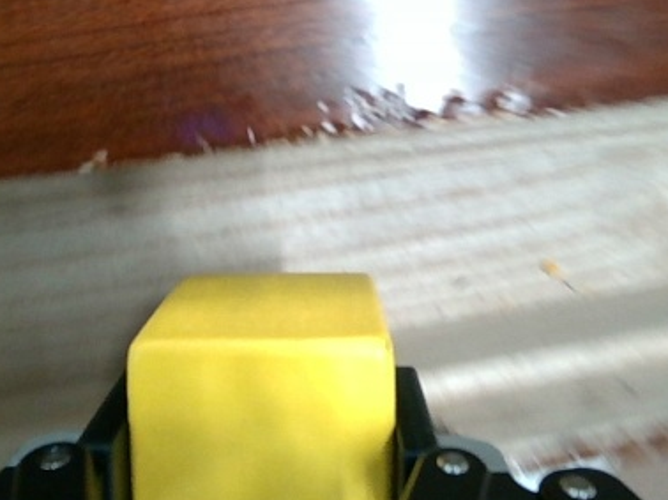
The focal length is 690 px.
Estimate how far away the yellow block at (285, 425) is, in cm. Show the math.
Real size ≈ 5.0 cm
Edge pixels: (129, 425), (393, 425)
Size in the image = 393 − 129 = 264 px
Distance = focal length × real size ÷ size in the image = 690 × 5.0 ÷ 264 = 13.1 cm
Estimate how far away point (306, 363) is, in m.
0.130
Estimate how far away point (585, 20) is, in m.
0.157
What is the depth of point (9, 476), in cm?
11.1
